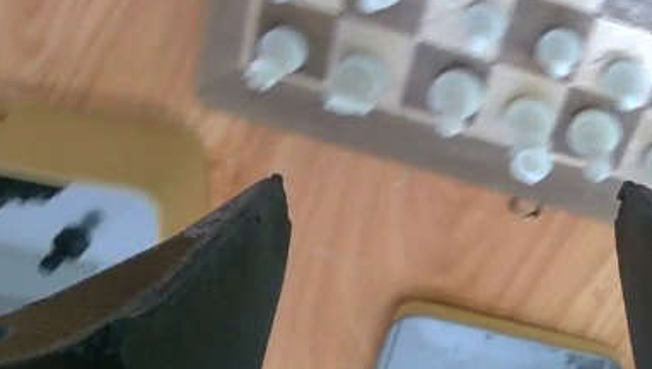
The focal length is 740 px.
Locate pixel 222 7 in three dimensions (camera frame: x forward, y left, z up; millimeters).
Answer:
(288, 38, 68)

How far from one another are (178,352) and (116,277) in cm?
1.3

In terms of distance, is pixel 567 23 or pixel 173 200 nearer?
pixel 567 23

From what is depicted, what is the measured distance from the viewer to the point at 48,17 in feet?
1.112

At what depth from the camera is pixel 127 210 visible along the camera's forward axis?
38.4 cm

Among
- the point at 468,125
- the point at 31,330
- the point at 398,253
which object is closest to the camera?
the point at 31,330

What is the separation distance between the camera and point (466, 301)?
1.203 ft

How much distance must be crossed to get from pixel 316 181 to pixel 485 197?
0.078 meters

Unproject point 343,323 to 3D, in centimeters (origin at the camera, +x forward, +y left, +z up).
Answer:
(39.2, -1.1, -7.1)

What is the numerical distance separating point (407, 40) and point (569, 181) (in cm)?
8.9

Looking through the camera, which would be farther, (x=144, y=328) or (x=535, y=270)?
(x=535, y=270)

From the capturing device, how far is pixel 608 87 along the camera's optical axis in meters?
0.263

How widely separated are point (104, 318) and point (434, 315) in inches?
11.72

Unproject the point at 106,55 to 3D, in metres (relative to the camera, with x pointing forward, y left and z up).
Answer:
(0.342, 0.094, 0.058)

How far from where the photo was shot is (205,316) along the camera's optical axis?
0.104 m

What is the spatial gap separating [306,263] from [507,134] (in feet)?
0.439

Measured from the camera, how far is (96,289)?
9.7cm

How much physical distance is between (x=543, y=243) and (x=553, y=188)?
0.167 ft

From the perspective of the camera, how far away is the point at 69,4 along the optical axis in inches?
13.10

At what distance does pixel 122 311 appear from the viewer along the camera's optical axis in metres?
0.088

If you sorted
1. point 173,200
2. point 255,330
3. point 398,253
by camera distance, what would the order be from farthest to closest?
point 398,253 → point 173,200 → point 255,330

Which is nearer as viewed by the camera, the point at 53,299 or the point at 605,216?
the point at 53,299

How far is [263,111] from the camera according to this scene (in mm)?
308
